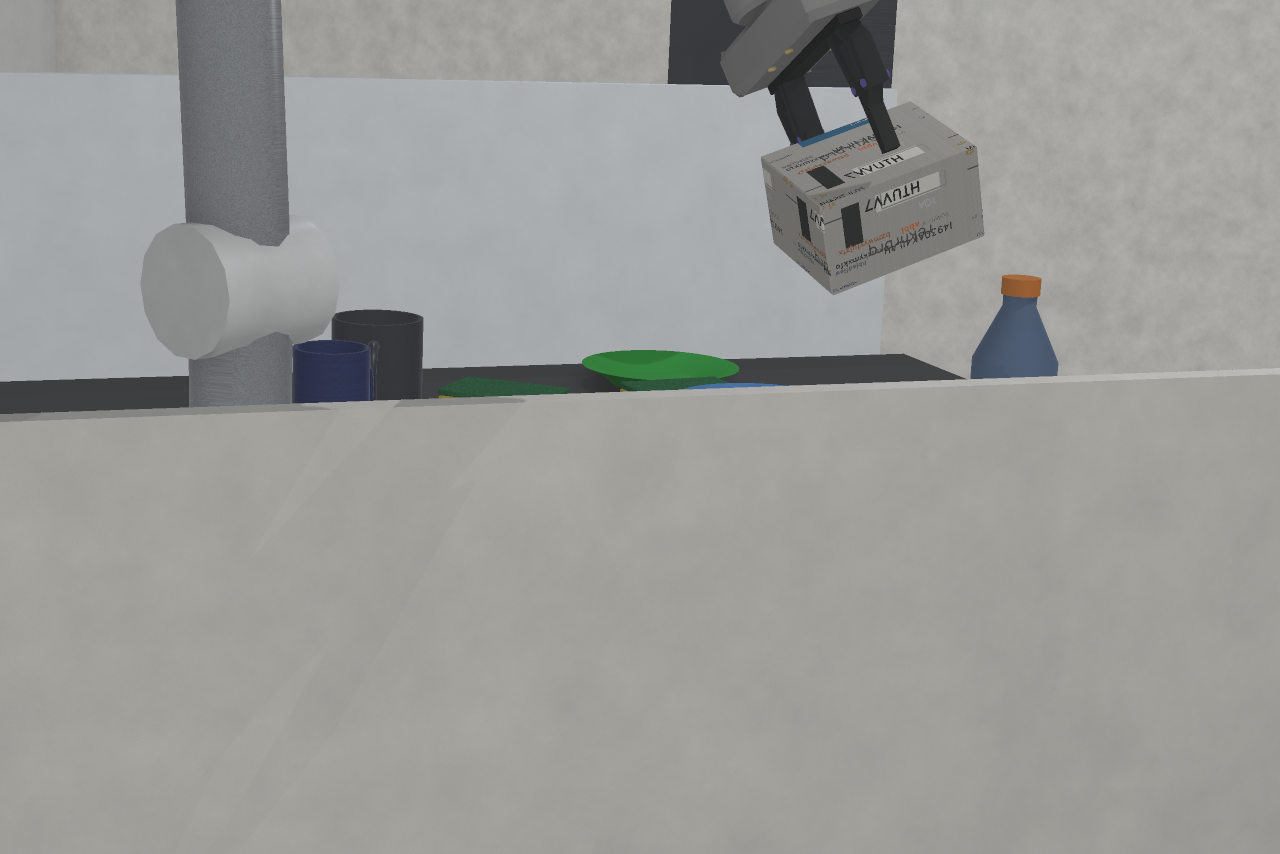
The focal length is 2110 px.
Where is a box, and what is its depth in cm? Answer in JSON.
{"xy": [873, 198], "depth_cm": 114.8}
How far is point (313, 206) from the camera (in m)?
2.261
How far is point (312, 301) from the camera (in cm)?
153.2
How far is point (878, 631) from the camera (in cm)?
140.5
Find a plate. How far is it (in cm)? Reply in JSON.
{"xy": [657, 365], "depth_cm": 228.3}
